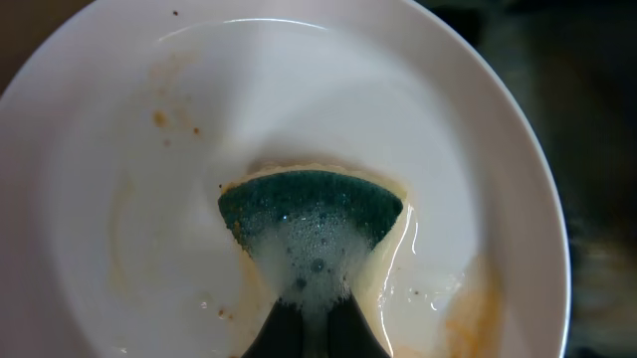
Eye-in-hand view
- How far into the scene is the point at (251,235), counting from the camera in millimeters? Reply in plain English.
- The depth at the point at (251,235) is 87 millimeters.
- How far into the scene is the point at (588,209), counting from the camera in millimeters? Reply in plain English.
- The depth at the point at (588,209) is 98 millimeters.
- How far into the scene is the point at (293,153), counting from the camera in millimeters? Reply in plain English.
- The depth at the point at (293,153) is 112 millimeters.
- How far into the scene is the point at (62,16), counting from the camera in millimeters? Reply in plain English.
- The depth at the point at (62,16) is 171 millimeters.
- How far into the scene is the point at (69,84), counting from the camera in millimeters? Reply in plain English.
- The depth at the point at (69,84) is 117 millimeters.
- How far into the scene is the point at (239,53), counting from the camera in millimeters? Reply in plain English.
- The depth at the point at (239,53) is 114 millimeters.
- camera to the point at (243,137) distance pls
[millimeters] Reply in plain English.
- The z-distance from the camera to the point at (243,137) is 114 millimeters.
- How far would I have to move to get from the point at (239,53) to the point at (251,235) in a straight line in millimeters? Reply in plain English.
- The point at (251,235) lies at a distance from the point at (239,53) of about 66 millimeters.
